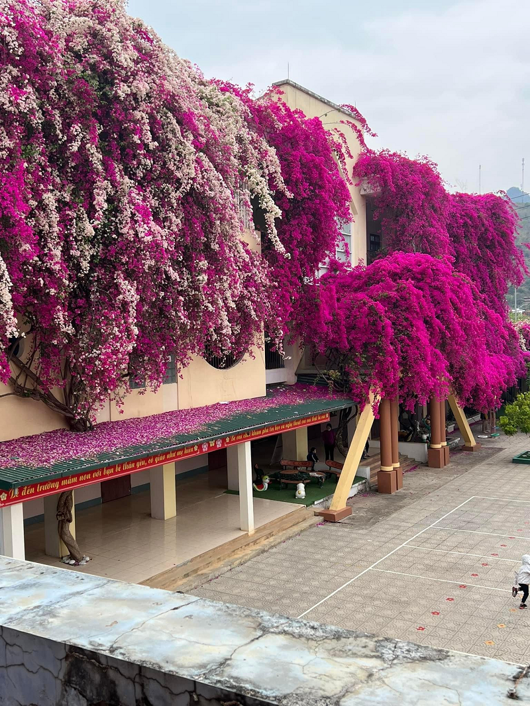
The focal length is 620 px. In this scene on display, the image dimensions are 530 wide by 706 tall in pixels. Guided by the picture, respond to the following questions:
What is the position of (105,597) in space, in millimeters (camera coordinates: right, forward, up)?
(-712, 2752, -1094)

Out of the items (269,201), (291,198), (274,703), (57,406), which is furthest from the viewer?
(291,198)

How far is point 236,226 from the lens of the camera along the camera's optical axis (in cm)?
1212

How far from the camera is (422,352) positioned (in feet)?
55.8

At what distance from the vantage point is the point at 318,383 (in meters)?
18.5

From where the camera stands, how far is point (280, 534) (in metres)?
13.7

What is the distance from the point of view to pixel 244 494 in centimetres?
1326

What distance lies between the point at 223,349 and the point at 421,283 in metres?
6.78

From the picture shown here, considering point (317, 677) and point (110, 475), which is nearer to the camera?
point (317, 677)

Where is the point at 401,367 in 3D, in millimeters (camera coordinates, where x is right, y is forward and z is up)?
(3818, 17266, -418)

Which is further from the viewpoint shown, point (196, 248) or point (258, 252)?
point (258, 252)

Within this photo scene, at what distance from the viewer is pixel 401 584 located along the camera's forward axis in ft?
36.1

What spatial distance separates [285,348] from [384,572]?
8.64 m

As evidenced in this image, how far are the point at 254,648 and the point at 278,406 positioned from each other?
1294cm

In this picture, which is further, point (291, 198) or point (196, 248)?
point (291, 198)

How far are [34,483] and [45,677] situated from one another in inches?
243

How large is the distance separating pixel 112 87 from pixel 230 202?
290 centimetres

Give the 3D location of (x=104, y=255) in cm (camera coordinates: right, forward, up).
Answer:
(-256, 980, 155)

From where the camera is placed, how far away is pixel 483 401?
21984 mm

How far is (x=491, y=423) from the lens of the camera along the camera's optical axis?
2877cm

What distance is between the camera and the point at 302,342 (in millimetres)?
18031

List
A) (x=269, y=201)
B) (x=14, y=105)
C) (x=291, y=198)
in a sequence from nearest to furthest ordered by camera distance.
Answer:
(x=14, y=105) → (x=269, y=201) → (x=291, y=198)

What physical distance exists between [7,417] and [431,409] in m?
15.3
